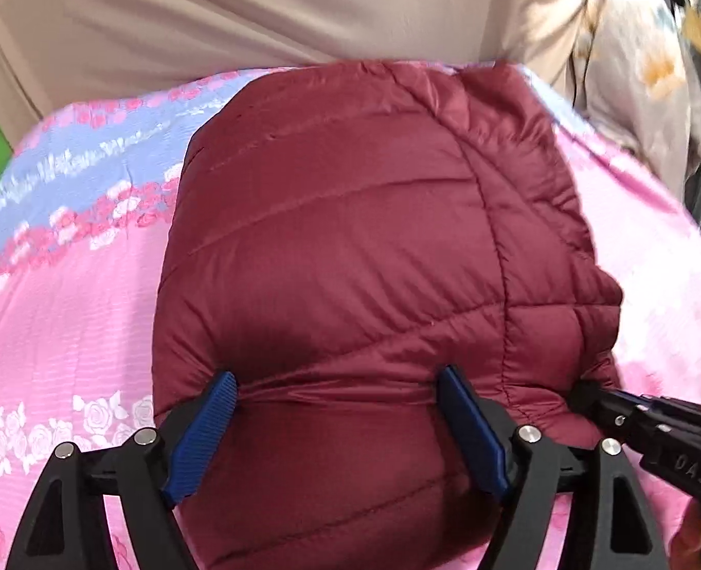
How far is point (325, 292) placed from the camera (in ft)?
0.37

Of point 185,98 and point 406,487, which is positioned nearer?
point 406,487

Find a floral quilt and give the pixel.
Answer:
(645, 65)

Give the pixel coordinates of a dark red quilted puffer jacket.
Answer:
(362, 239)

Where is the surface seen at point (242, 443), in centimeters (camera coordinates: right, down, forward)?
(-3.9, 5.8, 10.2)

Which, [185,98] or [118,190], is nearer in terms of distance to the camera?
[118,190]

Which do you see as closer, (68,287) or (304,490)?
(304,490)

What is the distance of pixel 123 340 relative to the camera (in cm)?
17.4

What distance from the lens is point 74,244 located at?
259 mm

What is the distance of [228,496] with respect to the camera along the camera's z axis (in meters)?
0.09

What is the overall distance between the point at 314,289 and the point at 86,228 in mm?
351

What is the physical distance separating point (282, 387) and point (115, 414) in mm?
125

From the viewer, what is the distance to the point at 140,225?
27.3 cm

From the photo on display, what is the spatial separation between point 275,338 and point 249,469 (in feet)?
0.16

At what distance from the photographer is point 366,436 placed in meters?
0.10

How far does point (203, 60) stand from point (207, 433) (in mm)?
618

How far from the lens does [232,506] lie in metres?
0.08

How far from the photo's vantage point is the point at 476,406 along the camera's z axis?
0.09 meters

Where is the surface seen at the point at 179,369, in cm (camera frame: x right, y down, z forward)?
(-6.7, 3.4, 11.0)

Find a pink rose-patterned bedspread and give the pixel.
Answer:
(38,342)
